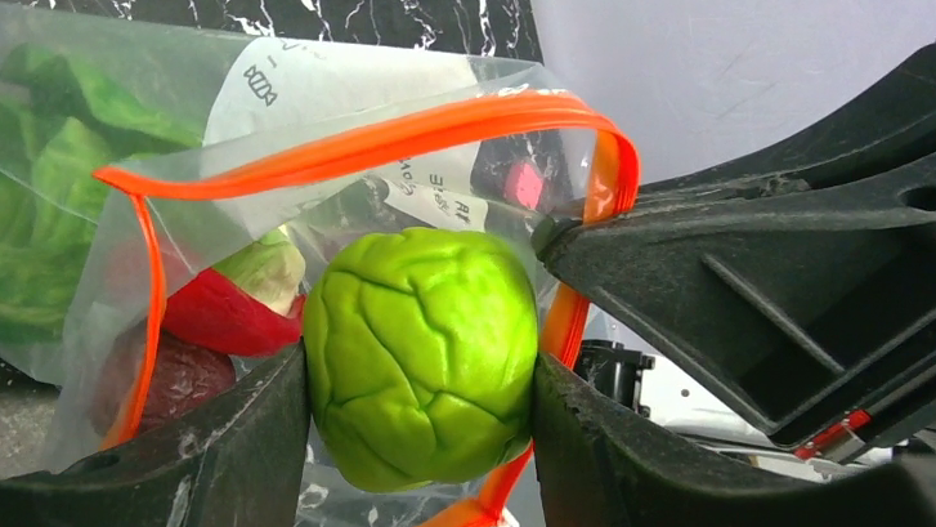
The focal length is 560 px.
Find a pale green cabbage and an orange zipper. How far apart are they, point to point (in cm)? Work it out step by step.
Pale green cabbage: pixel (420, 357), depth ≈ 11.8 cm
Orange zipper: pixel (355, 144), depth ≈ 11.4 cm
Gap across the image ≈ 4.6 cm
Depth gap = 11.8 - 11.4 = 0.4 cm
Distance = √(gap across the image² + depth gap²) = √(4.6² + 0.4²) = 4.6 cm
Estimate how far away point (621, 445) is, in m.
0.081
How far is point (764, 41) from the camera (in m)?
0.574
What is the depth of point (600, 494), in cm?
8.5
